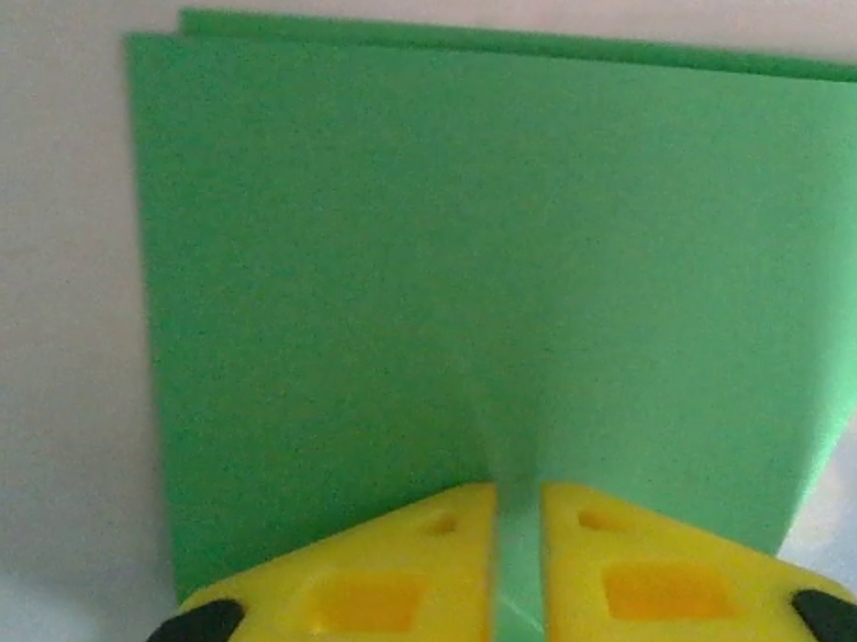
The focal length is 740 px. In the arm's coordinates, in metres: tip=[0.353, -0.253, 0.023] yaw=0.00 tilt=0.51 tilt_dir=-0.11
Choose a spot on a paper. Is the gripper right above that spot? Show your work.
Paper: pixel (525, 249)
Going straight down, the gripper lands at: (507, 506)
Gap right in the picture ≈ 0.003 m
Gap up in the picture ≈ 0.038 m
Picture right, in the arm's axes = (cos(yaw), sin(yaw)) = (cos(0.00), sin(0.00)) = (1.000, 0.000)
Picture up, in the arm's axes = (-sin(yaw), cos(yaw)) = (0.000, 1.000)
Move = gap right * picture right + gap up * picture up = 0.003 * (1.000, 0.000) + 0.038 * (0.000, 1.000) = (0.003, 0.038) m
New position = tip + move = (0.353, -0.253) + (0.003, 0.038) = (0.356, -0.215) m
Distance to move = sqrt(0.003^2 + 0.038^2) = 0.038 m
Lined up (within 0.02 m)? 0.038 >= 0.02, so no
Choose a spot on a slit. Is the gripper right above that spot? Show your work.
Slit: pixel (518, 519)
Going straight down, the gripper lands at: (507, 506)
Gap right in the picture ≈ 0.002 m
Gap up in the picture ≈ -0.004 m
Picture right, in the arm's axes = (cos(yaw), sin(yaw)) = (cos(0.00), sin(0.00)) = (1.000, 0.000)
Picture up, in the arm's axes = (-sin(yaw), cos(yaw)) = (0.000, 1.000)
Move = gap right * picture right + gap up * picture up = 0.002 * (1.000, 0.000) + (-0.004) * (0.000, 1.000) = (0.002, -0.004) m
New position = tip + move = (0.353, -0.253) + (0.002, -0.004) = (0.355, -0.257) m
Distance to move = sqrt(0.002^2 + (-0.004)^2) = 0.004 m
Lined up (within 0.02 m)? 0.004 < 0.02, so yes
